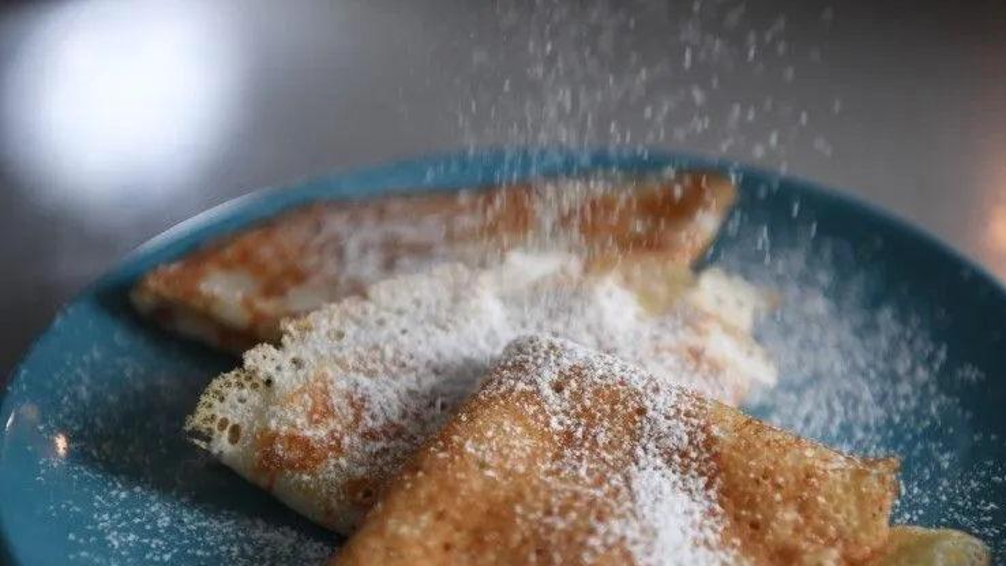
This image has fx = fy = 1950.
At what distance from the camera does the folded crepe at (423, 239) appear? I need it in millimetres. No need to be exact. Tell me briefly.
Depth: 485 mm.
How far is the thin pancake at (590, 539) from me, looking through this camera? I need it in millimetres. No need to be exact. Tell me briefly.
Approximately 376 mm.
Tell me how long the folded crepe at (423, 239) is, end to end. I need it in millimetres. No need to be exact. Tell me briefly.
About 152 mm.
